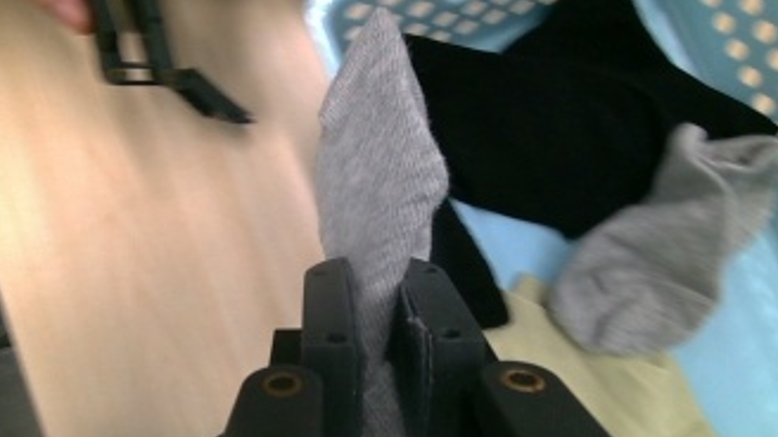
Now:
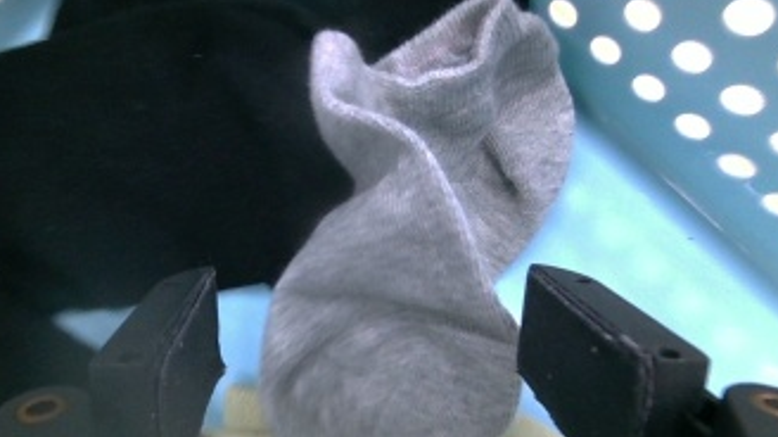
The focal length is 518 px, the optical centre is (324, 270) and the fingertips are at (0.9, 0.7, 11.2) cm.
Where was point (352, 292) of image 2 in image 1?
[643, 247]
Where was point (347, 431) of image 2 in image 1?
[587, 317]
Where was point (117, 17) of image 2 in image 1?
[553, 60]
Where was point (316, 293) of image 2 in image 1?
[622, 241]
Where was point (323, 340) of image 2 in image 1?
[602, 267]
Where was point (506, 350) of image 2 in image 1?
[709, 303]
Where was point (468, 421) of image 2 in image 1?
[661, 335]
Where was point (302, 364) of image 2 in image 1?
[584, 275]
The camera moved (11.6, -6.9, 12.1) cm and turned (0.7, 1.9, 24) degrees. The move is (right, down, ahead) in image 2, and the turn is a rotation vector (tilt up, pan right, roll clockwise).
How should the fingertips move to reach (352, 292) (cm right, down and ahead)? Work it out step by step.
Same point in image 1: (643, 247)
Lens distortion: small
Without the rotation = (643, 247) rotated by (-0.7, -1.9, -24) degrees = (585, 132)
Shift in x = 585 - 352 = 233 px
Pixels from centre = 585 - 324 = 261 px
Depth = (focal length * move right - pixels from centre * move ahead) / shift = (518 * 11.6 - 261 * 12.1) / 233 = (6008.8 - 3158.1) / 233 = 2850.7 / 233 = 12.2 cm
Right of the camera = (x - centre x) * depth / focal length = (352 - 324) * 12.2 / 518 = 0.7 cm
Down from the camera = (y - centre y) * depth / focal length = (292 - 270) * 12.2 / 518 = 0.5 cm
Offset = (right, down, depth) - fingertips = (0.7, 0.5, 12.2) - (0.9, 0.7, 11.2) = (-0.2, -0.2, 1.0) cm
Between the fingers? maybe
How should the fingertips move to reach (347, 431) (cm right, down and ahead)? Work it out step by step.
Same point in image 1: (587, 317)
Lens distortion: small
Without the rotation = (587, 317) rotated by (-0.7, -1.9, -24) degrees = (564, 217)
Shift in x = 564 - 347 = 217 px
Pixels from centre = 564 - 324 = 240 px
Depth = (focal length * move right - pixels from centre * move ahead) / shift = (518 * 11.6 - 240 * 12.1) / 217 = (6008.8 - 2904) / 217 = 3104.8 / 217 = 14.3 cm
Right of the camera = (x - centre x) * depth / focal length = (347 - 324) * 14.3 / 518 = 0.6 cm
Down from the camera = (y - centre y) * depth / focal length = (431 - 270) * 14.3 / 518 = 4.4 cm
Offset = (right, down, depth) - fingertips = (0.6, 4.4, 14.3) - (0.9, 0.7, 11.2) = (-0.3, 3.7, 3.1) cm
Between the fingers? no
